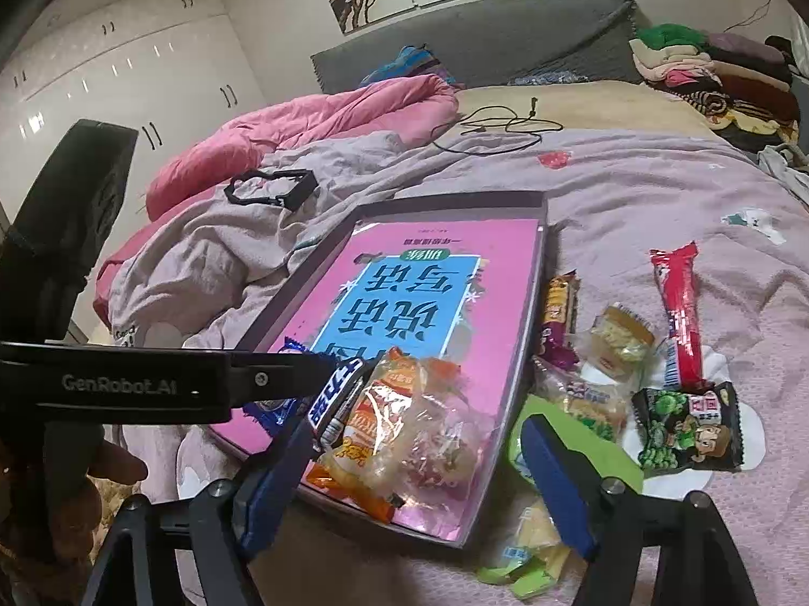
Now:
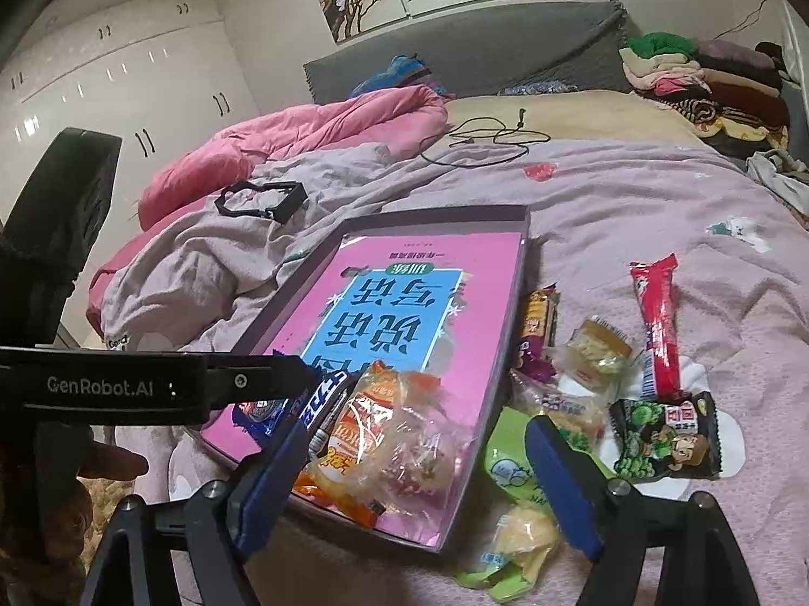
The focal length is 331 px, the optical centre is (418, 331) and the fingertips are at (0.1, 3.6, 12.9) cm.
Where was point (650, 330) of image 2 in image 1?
[673, 318]
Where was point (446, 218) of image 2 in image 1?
[461, 204]
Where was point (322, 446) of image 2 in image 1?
[337, 436]
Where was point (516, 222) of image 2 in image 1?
[533, 208]
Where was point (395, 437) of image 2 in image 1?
[415, 426]
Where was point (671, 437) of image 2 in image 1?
[695, 427]
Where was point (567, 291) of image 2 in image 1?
[587, 278]
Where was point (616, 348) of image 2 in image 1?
[639, 335]
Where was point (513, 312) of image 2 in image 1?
[533, 298]
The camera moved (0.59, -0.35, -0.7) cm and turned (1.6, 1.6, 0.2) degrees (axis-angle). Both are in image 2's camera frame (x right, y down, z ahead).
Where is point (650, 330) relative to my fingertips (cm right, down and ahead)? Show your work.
Match in image 1: (673, 318)
Lens distortion: too large to triangulate
Depth ≈ 16.5 cm
Right of the camera ≈ 14.1 cm
Down from the camera ≈ -0.1 cm
Offset = (right, down, depth) - fingertips = (14.1, -0.1, 16.5) - (0.1, 3.6, 12.9) = (14.0, -3.7, 3.6) cm
Would closing now pinch that exact spot? no
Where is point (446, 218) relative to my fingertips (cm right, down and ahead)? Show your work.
Match in image 1: (461, 204)
Lens distortion: small
Corrected for the turn = (461, 204) rotated by (-1.6, -1.6, -0.2) degrees = (451, 215)
Parallax in x = 451 - 446 = 5 px, too small to triangulate
Depth ≈ 34.1 cm
Right of the camera ≈ 3.1 cm
Down from the camera ≈ -12.2 cm
Offset = (right, down, depth) - fingertips = (3.1, -12.2, 34.1) - (0.1, 3.6, 12.9) = (3.0, -15.8, 21.2) cm
Would closing now pinch that exact spot? no
